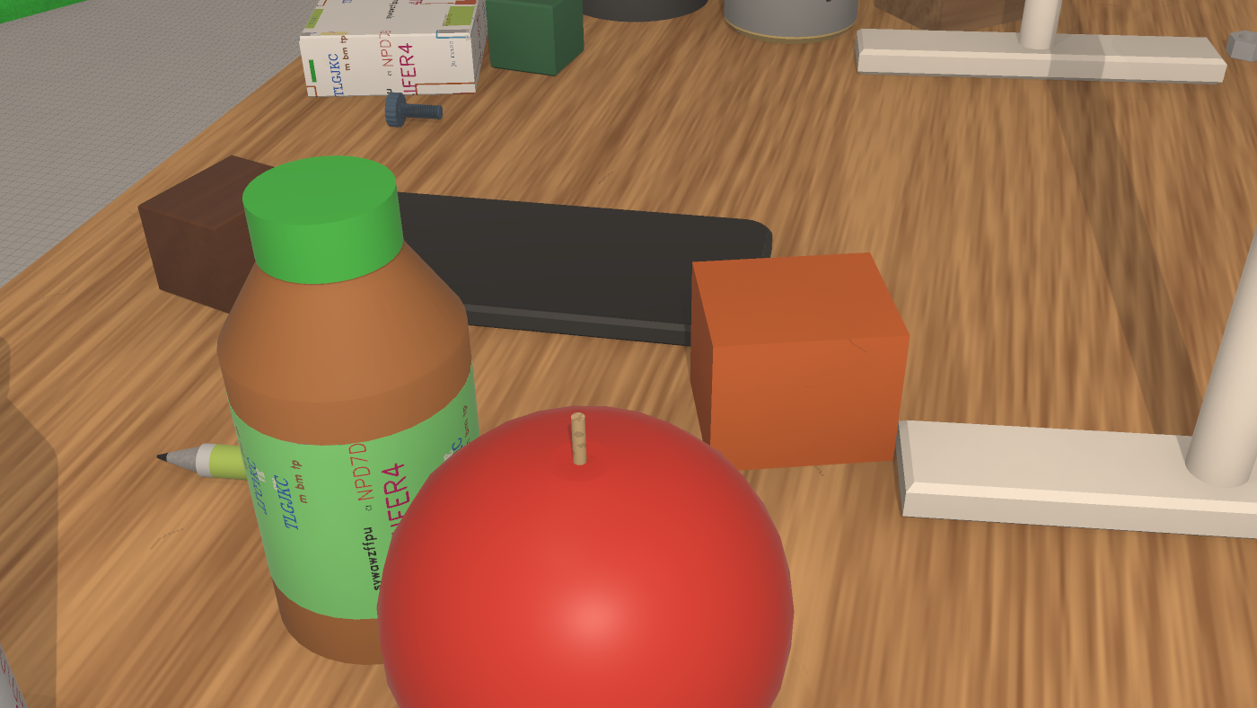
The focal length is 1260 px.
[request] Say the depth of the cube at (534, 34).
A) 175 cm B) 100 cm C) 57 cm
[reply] C
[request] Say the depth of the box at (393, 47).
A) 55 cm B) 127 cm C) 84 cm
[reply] A
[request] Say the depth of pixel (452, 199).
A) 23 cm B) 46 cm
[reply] B
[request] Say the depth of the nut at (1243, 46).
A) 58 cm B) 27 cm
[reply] A
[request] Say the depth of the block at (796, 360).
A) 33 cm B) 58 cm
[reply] A
